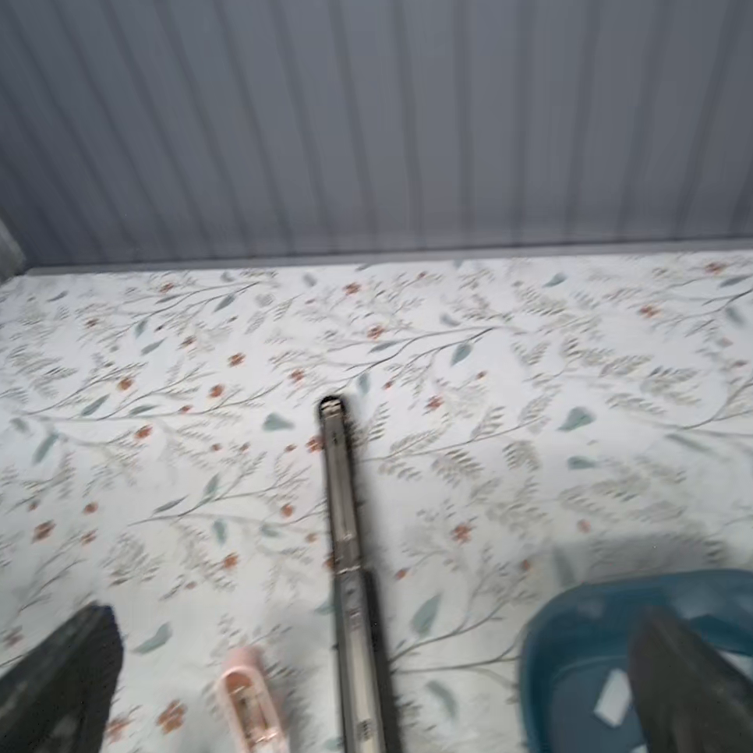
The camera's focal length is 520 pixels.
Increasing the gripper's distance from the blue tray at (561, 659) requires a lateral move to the left.
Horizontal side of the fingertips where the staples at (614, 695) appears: right
